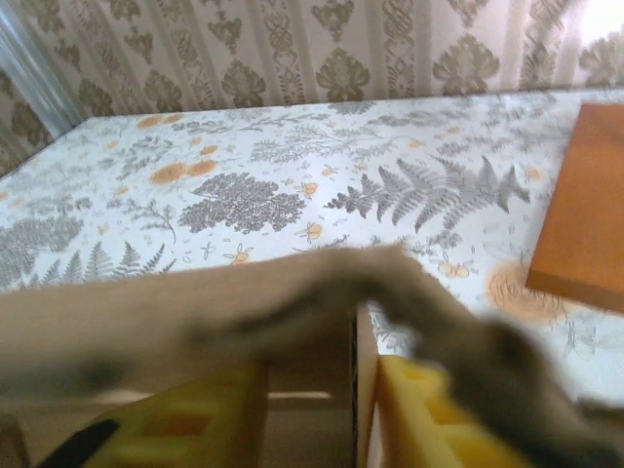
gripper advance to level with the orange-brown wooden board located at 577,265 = 11 cm
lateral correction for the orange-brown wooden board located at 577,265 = right
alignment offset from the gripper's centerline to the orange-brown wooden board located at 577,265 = 15 cm to the right / 3 cm down
